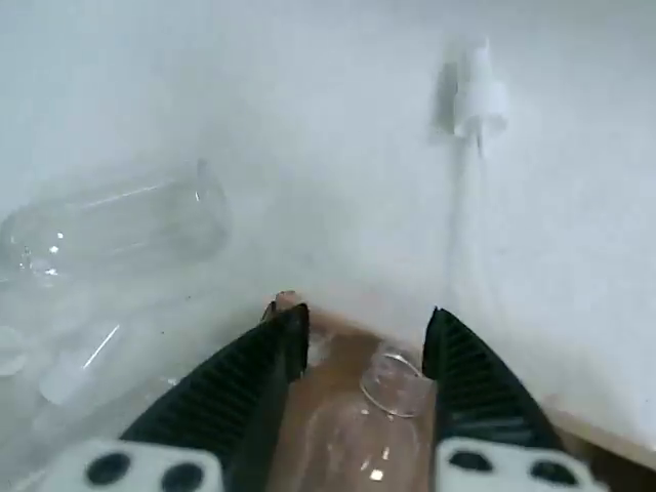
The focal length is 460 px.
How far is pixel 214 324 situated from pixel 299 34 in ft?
0.502

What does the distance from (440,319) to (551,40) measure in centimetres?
17.5

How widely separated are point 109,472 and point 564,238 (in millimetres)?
200

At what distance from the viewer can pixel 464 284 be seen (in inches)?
8.29

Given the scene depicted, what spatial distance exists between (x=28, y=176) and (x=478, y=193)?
0.748ft

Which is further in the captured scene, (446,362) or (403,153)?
(403,153)

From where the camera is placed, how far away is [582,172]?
215mm

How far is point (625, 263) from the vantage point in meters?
0.206

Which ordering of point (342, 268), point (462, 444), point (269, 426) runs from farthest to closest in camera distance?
point (342, 268), point (269, 426), point (462, 444)

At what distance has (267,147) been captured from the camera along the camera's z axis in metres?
0.231

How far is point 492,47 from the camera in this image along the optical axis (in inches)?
9.05

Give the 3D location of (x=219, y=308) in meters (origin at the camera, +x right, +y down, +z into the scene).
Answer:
(-0.055, 0.029, 0.219)

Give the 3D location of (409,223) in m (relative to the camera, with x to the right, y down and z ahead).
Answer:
(0.034, -0.011, 0.218)

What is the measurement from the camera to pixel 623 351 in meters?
0.199

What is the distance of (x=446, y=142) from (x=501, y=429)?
0.536 feet

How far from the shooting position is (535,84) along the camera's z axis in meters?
0.225

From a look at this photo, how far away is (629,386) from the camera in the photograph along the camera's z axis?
197 millimetres

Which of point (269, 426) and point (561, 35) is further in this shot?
point (561, 35)

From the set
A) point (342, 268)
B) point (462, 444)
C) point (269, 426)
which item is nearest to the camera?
point (462, 444)

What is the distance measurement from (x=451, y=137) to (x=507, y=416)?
16.1cm

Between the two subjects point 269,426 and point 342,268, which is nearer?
point 269,426

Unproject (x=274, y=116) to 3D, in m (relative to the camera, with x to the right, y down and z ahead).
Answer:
(-0.032, -0.066, 0.233)

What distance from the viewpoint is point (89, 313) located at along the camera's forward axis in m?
0.224
